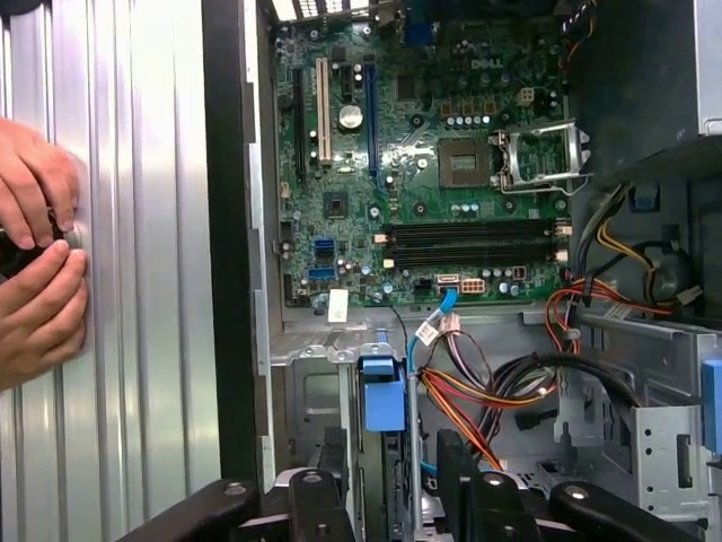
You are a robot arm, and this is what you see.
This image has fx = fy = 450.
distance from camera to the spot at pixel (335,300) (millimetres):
325
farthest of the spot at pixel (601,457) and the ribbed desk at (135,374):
ribbed desk at (135,374)
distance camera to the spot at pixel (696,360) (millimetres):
233
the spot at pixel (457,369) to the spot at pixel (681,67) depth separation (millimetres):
138
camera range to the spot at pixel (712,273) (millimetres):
356
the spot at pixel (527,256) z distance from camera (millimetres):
373
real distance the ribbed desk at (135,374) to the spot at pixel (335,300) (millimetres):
215
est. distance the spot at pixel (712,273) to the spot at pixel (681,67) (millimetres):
191
